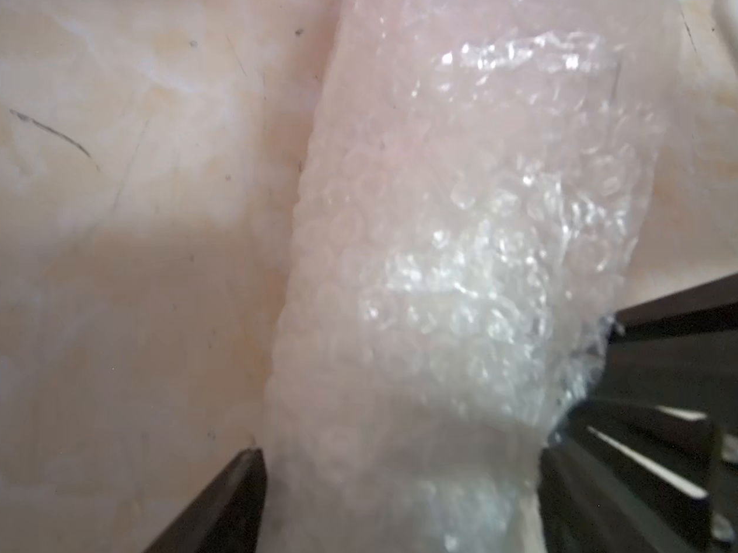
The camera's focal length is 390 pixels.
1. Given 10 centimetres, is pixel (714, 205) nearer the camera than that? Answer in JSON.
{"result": false}
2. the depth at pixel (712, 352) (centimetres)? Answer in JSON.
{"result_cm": 9.0}
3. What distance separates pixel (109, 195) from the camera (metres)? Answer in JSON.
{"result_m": 0.129}
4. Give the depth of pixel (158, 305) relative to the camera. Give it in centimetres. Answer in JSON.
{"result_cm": 12.9}
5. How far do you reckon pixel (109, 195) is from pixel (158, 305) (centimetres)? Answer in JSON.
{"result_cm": 3.6}
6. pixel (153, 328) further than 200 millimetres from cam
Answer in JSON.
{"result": false}
